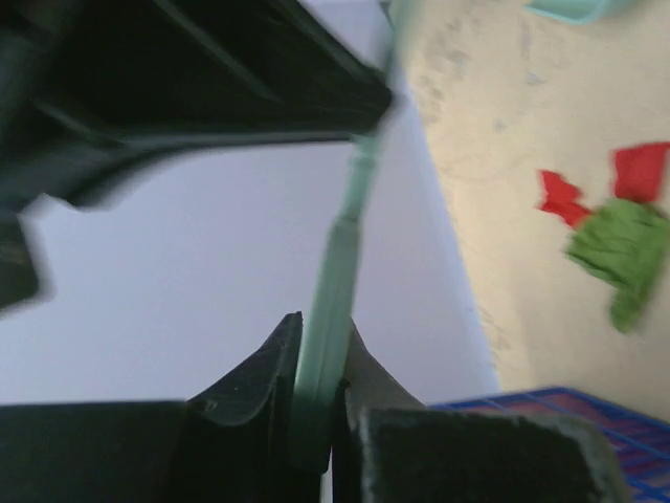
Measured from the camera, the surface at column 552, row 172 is sixteen inches away.
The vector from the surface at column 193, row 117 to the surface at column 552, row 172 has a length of fifteen inches.
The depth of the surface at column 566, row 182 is fifteen inches.
